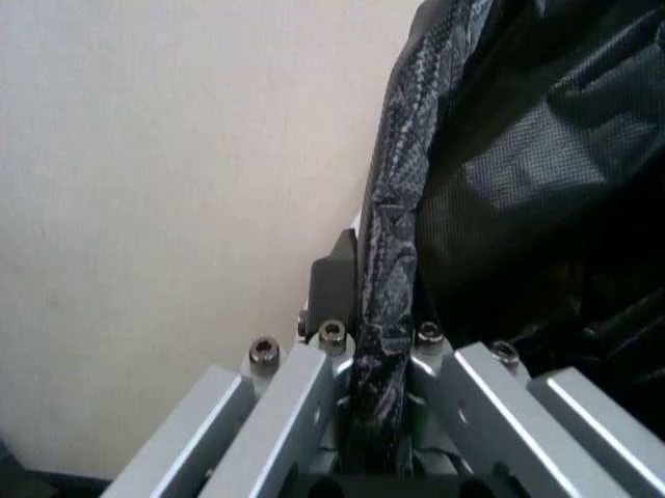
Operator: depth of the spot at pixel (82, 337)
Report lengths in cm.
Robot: Around 39.3 cm.
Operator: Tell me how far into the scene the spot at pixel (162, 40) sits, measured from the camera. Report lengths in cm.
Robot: Its depth is about 32.1 cm.
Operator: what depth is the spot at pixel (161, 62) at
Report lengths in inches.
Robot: Its depth is about 12.8 in.
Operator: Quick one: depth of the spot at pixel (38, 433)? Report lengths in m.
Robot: 0.422 m.
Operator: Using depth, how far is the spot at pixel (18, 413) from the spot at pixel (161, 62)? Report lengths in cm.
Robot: Around 37.4 cm, point to point.
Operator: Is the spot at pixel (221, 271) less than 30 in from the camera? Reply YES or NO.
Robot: YES
